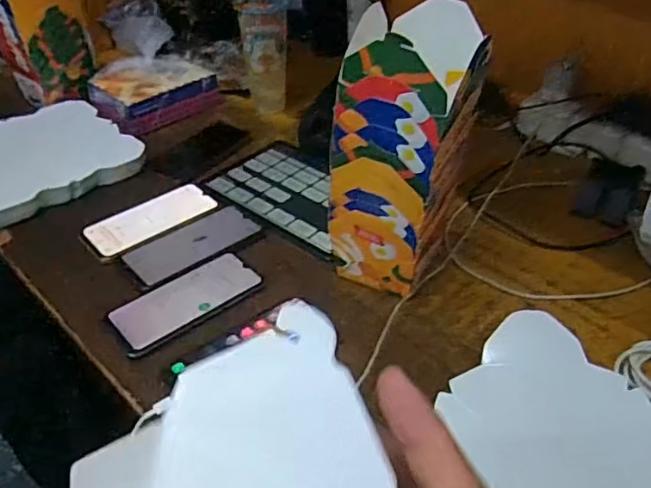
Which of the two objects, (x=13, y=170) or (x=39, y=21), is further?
(x=39, y=21)

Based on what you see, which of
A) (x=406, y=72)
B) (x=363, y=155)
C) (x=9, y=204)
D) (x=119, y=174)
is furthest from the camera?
(x=119, y=174)

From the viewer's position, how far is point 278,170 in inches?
32.83

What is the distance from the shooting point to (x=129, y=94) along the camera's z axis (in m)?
0.926

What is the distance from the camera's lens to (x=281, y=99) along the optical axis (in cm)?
99.2

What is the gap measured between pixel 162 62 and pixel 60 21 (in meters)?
0.158

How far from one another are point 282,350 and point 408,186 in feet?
1.134

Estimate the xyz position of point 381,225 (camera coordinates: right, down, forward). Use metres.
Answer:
(0.055, -0.018, 0.582)

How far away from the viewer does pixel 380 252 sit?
60.7cm

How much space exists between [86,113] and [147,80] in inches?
4.24

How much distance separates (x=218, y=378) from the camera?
23.1cm

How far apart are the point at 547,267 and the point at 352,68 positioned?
1.168ft

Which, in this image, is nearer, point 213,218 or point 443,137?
point 443,137

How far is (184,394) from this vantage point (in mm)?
235

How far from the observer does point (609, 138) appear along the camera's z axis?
82.8 centimetres

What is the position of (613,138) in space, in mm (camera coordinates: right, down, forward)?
(402, -148, 823)

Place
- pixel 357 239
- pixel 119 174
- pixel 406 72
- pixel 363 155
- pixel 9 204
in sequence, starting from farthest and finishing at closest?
pixel 119 174 > pixel 9 204 > pixel 357 239 > pixel 363 155 > pixel 406 72

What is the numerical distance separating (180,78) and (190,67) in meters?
0.032

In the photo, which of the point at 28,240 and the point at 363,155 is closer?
the point at 363,155

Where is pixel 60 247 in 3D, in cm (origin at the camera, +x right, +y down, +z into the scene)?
(-33.7, 0.4, 75.4)

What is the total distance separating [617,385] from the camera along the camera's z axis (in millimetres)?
534

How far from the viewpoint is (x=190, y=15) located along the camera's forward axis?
1.179 meters

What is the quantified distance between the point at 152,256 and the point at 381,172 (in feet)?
1.024
